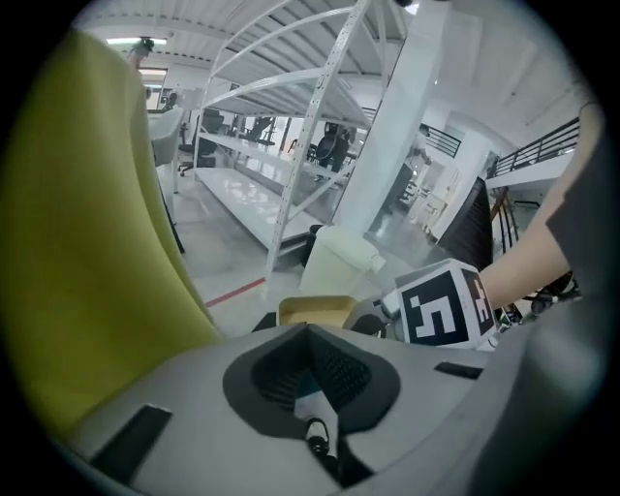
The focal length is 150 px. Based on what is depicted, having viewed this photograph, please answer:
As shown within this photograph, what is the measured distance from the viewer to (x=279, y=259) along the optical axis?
0.98 m

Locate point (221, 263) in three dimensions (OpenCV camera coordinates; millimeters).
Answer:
(-527, 101, 777)

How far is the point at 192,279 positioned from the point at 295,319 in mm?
686

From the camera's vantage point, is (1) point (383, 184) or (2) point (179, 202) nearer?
(1) point (383, 184)

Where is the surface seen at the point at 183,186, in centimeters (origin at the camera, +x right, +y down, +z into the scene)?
(-160.4, -76.4, 141.2)

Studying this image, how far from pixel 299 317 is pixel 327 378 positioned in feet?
0.69

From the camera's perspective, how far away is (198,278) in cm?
64.3

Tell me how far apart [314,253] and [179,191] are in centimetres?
176.7

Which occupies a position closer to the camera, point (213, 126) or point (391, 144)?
point (391, 144)

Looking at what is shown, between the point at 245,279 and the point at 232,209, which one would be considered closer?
the point at 245,279

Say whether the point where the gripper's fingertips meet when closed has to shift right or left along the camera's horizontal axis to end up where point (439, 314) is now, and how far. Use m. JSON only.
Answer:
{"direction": "right", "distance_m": 0.087}

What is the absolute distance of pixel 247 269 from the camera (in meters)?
0.82

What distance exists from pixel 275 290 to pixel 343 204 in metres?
0.70

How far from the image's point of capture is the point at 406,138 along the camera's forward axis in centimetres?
60.9

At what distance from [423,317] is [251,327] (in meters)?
0.66

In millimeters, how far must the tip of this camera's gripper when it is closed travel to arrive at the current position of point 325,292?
650

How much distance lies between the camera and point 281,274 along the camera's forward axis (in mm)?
884

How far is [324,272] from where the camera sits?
0.69 metres

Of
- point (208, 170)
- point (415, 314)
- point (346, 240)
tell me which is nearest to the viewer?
point (415, 314)

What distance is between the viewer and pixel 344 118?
0.84 metres

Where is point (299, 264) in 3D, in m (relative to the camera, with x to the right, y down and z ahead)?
(-0.078, 0.127, 1.012)

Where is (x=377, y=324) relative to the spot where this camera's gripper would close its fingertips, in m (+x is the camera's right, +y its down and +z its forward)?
(0.080, 0.049, 0.061)

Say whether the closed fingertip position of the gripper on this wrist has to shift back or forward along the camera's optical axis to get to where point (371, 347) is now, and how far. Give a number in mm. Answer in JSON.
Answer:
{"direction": "back", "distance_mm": 46}

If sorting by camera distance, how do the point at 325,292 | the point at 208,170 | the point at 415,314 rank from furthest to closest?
the point at 208,170, the point at 325,292, the point at 415,314

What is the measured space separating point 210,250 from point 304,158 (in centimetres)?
77.9

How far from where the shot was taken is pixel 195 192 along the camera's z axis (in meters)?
1.37

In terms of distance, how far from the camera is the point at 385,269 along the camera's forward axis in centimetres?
110.0
